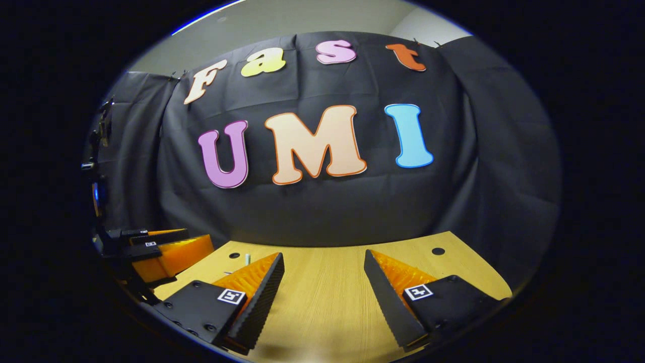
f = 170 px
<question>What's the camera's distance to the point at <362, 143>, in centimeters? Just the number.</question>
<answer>58.2</answer>
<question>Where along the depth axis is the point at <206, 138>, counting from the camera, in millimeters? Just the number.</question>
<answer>568</answer>
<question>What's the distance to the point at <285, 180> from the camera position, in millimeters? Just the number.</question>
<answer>616</answer>
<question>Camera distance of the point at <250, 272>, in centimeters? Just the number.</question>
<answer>10.1</answer>
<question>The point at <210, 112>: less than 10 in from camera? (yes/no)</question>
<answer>No</answer>
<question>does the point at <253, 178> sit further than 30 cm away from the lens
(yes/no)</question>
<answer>Yes</answer>
